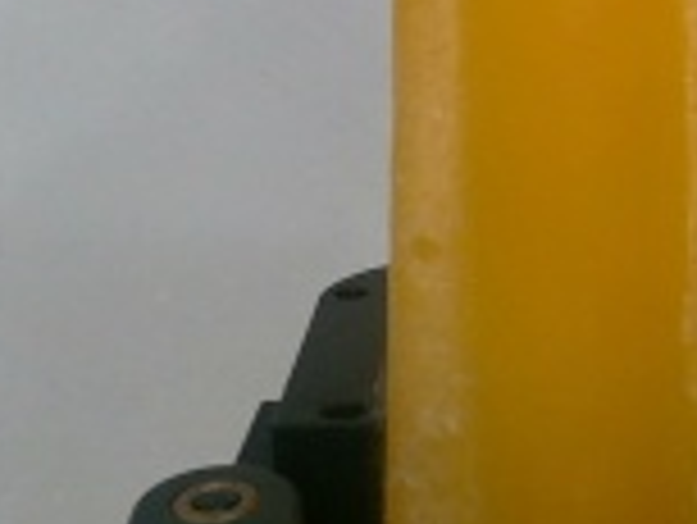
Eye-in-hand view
Prompt: Pick the nearer of the surface at 56,380 and the orange block at 580,375.
Response: The orange block at 580,375 is in front.

Prompt: How far is the surface at 512,421 from me, looking through this camera, in cm?
Response: It's 7.7 centimeters away.

Prompt: Please estimate how far the surface at 512,421 lies from the orange block at 580,375. Answer in cm.
Response: About 0.7 centimeters, straight-line.

Prompt: Less than 39 centimeters between the lens and the surface at 230,125?
Response: yes

Prompt: Where along the depth axis is the surface at 348,426, counting from the camera, in cm?
Response: Roughly 8.2 centimeters.

Prompt: Tell which is farther away: the surface at 517,298 or the surface at 179,143.
Response: The surface at 179,143 is the more distant one.

